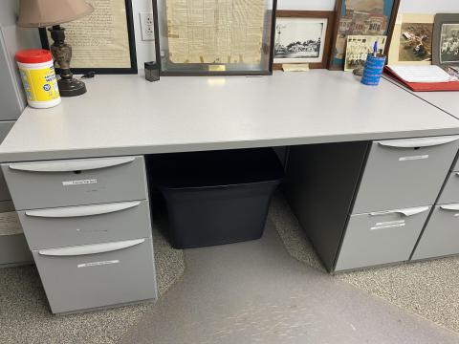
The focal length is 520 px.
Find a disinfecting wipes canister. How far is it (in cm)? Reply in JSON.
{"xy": [38, 77], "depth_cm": 166.4}
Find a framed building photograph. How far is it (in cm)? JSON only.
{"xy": [302, 37], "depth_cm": 214.2}
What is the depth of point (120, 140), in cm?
156.9
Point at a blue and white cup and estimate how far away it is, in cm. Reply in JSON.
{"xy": [373, 70], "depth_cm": 200.2}
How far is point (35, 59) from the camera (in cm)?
164.1
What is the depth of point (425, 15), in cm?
220.4
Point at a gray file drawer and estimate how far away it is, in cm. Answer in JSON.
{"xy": [86, 224], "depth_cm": 166.9}
